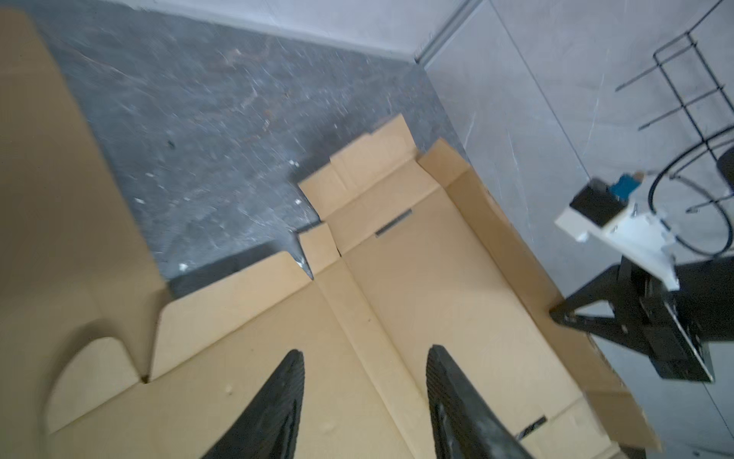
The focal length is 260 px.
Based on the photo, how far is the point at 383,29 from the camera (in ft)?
1.841

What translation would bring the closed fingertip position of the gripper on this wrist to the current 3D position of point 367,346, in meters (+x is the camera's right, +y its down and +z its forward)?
(0.002, 0.095, 0.215)

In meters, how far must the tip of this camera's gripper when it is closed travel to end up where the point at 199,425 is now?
0.209

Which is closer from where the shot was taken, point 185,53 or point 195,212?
point 195,212

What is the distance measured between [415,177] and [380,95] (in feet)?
0.799

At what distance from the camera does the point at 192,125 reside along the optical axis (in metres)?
0.289

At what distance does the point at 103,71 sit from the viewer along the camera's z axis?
0.257 meters

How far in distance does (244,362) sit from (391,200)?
0.233 meters

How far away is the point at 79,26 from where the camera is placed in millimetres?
258

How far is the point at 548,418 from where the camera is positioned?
28.8cm

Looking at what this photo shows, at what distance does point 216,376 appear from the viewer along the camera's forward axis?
0.226 meters

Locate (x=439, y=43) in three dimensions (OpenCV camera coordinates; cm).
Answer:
(18.7, -41.8, 66.3)

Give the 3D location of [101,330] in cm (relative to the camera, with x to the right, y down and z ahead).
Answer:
(-20.4, 8.2, 19.7)

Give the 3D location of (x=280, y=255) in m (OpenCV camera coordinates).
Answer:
(-0.093, 0.039, 0.278)

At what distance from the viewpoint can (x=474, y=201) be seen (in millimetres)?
327

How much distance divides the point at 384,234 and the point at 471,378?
0.185 metres

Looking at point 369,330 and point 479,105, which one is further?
point 479,105

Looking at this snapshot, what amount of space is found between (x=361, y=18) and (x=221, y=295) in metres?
0.528

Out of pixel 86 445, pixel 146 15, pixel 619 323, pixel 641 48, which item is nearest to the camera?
pixel 86 445

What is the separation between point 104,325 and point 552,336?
434mm

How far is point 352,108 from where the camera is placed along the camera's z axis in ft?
1.496

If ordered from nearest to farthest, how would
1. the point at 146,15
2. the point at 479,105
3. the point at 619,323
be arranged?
the point at 619,323 < the point at 146,15 < the point at 479,105

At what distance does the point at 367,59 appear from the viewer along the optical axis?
1.754 feet

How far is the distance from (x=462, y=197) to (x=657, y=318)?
197mm

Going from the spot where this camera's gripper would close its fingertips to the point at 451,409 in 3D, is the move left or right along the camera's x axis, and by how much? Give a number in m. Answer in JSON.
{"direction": "right", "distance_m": 0.024}

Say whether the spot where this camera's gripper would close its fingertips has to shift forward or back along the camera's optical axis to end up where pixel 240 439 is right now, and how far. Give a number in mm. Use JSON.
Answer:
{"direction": "back", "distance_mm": 37}
